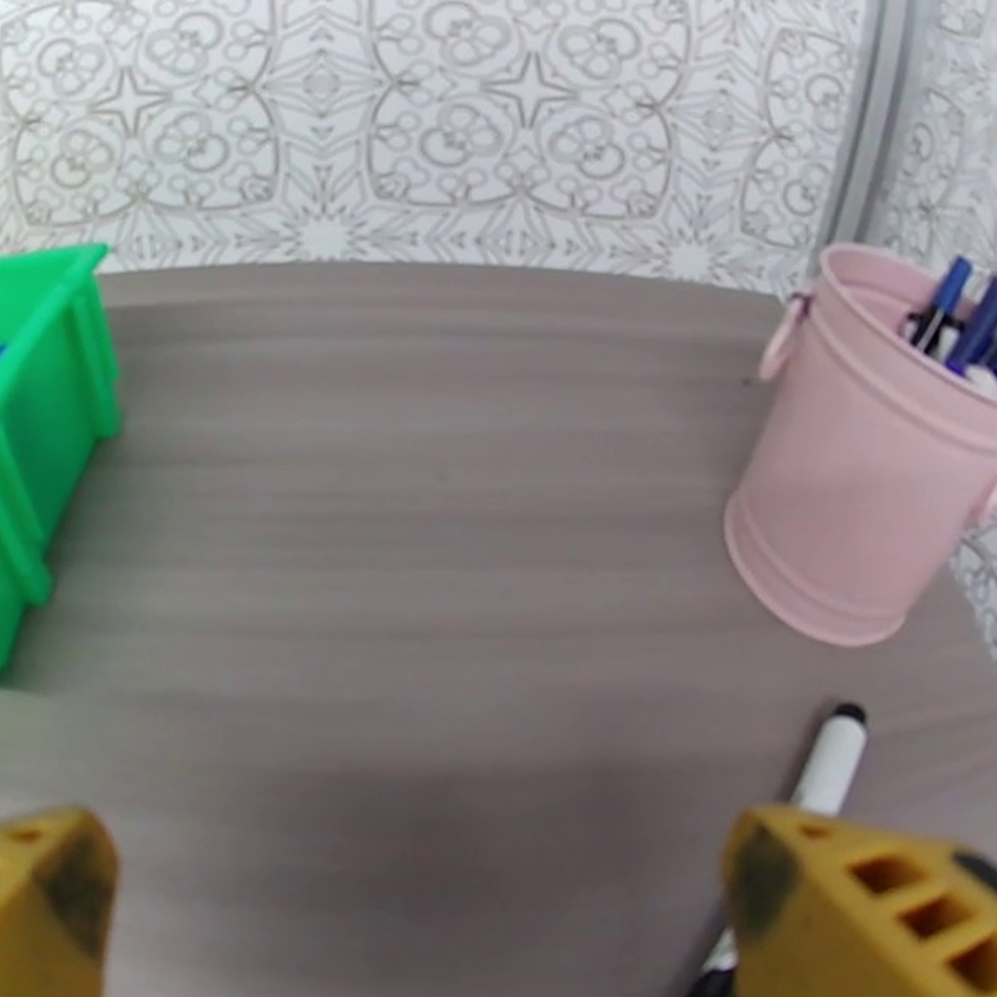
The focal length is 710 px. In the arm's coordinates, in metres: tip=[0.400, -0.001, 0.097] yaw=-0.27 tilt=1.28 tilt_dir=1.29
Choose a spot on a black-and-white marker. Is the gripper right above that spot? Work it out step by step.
Black-and-white marker: pixel (825, 773)
Spot straight below the gripper: (434, 956)
Gap right in the picture ≈ 0.117 m
Gap up in the picture ≈ 0.039 m
Picture right, in the arm's axes = (cos(yaw), sin(yaw)) = (cos(-0.27), sin(-0.27)) = (0.964, -0.267)
Picture up, in the arm's axes = (-sin(yaw), cos(yaw)) = (0.267, 0.964)
Move = gap right × picture right + gap up × picture up = 0.117 × (0.964, -0.267) + 0.039 × (0.267, 0.964) = (0.123, 0.006) m
Goal = tip + move = (0.400, -0.001) + (0.123, 0.006) = (0.523, 0.005) m
Length of the move = √(0.123² + 0.006²) = 0.123 m
Lined up (within 0.02 m)? 0.123 ≥ 0.02, so no
